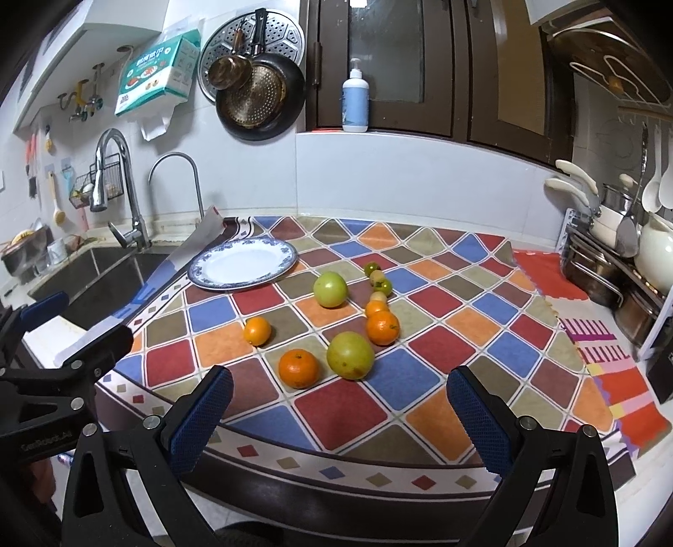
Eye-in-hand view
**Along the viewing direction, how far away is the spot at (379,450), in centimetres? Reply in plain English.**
The photo places the spot at (379,450) at a depth of 19.2 cm.

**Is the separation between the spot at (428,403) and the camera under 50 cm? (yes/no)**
yes

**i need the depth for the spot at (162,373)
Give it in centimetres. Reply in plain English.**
The z-distance from the camera to the spot at (162,373) is 24.5 cm.

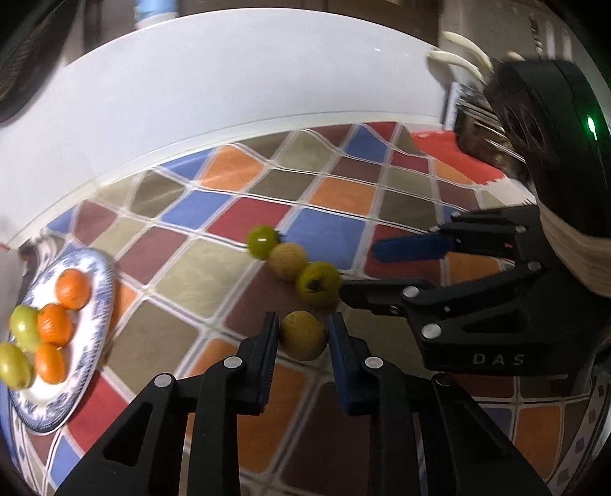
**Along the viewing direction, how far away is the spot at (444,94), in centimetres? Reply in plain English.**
The photo places the spot at (444,94) at a depth of 38.5 cm.

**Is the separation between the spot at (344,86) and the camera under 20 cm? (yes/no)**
no

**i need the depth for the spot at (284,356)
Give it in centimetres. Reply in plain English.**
The z-distance from the camera to the spot at (284,356) is 13.2 cm.

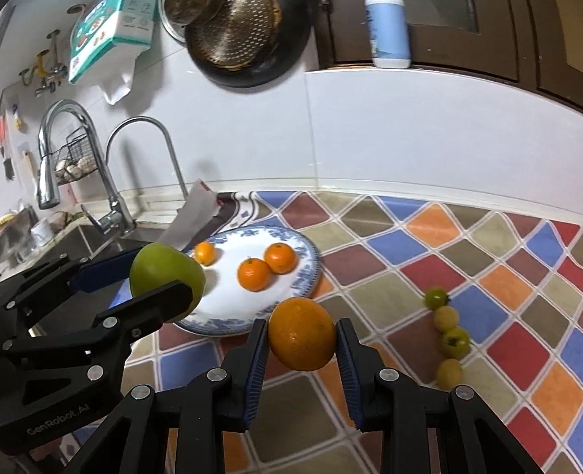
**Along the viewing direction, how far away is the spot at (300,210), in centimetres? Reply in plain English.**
The photo places the spot at (300,210) at a depth of 44.7 cm.

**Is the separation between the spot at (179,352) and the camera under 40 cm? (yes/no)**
yes

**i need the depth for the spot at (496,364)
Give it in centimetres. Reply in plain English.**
The z-distance from the camera to the spot at (496,364) is 16.9 cm.

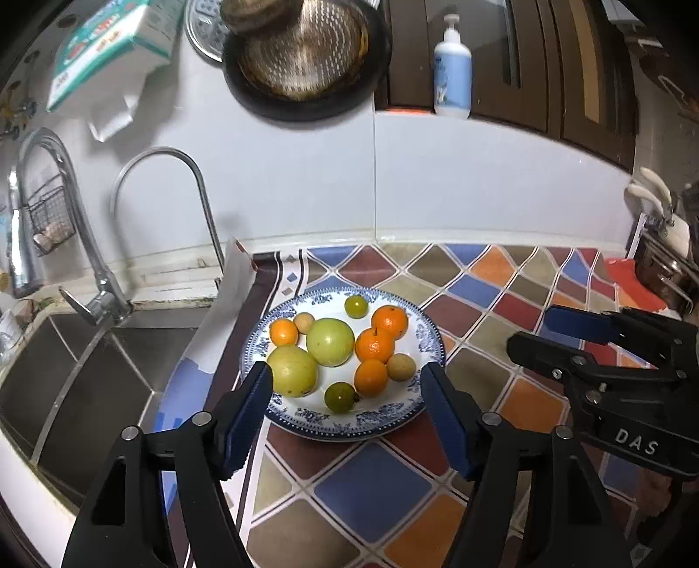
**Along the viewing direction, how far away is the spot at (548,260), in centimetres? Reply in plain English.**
The photo places the spot at (548,260) at a depth of 39.5 cm.

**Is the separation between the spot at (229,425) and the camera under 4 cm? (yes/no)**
no

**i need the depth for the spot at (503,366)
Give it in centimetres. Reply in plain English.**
The z-distance from the camera to the spot at (503,366) is 25.3 cm.

